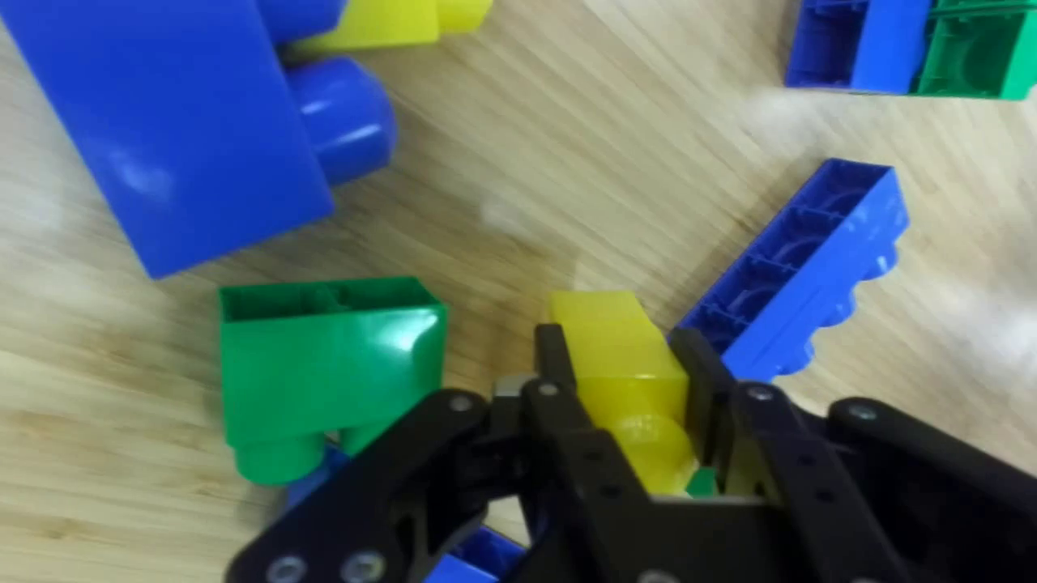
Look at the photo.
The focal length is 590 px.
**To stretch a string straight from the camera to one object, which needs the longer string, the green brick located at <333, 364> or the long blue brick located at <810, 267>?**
the long blue brick

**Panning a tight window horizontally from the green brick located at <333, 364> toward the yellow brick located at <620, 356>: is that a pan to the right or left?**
right

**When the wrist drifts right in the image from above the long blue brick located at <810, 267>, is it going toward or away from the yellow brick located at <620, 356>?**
away from

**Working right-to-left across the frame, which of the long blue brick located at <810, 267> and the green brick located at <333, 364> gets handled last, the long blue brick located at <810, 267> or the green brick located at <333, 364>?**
the green brick

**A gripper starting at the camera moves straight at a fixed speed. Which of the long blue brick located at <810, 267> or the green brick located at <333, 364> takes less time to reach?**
the green brick

